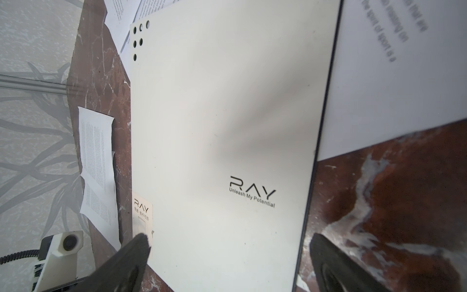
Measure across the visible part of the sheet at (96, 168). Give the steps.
Real size ≈ 31.3 cm
Opposite edges: (93, 111), (100, 232)
Size in pixels = √((100 - 93)² + (232 - 111)²) = 121 px
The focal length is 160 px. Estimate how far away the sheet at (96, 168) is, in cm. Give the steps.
Depth = focal length · real size / size in pixels = 160 · 31.3 / 121 = 41.4 cm
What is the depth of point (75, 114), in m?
0.559
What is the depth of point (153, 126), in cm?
22.1
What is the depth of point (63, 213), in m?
0.594
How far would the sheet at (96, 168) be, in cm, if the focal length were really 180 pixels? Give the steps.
Depth = focal length · real size / size in pixels = 180 · 31.3 / 121 = 46.6 cm
